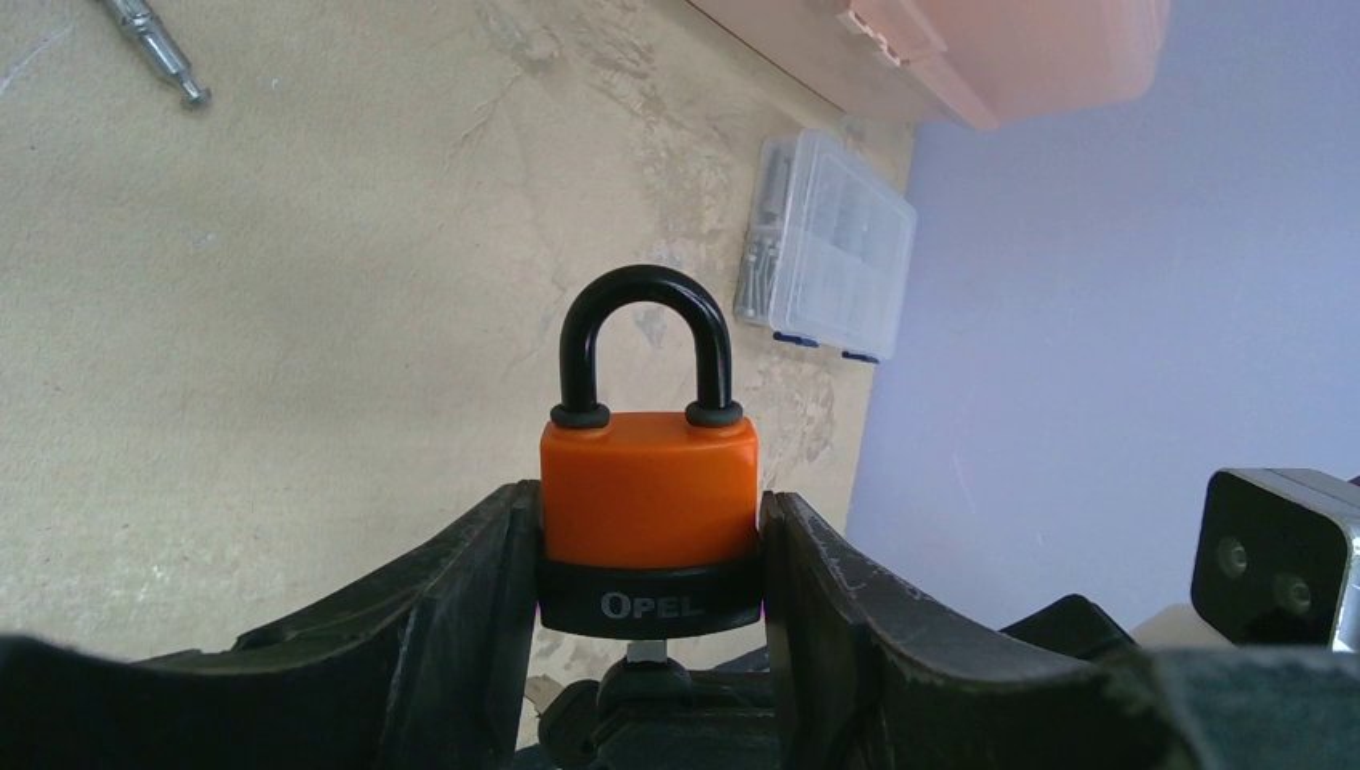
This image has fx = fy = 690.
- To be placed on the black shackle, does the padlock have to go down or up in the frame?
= up
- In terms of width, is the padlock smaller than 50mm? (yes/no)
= yes
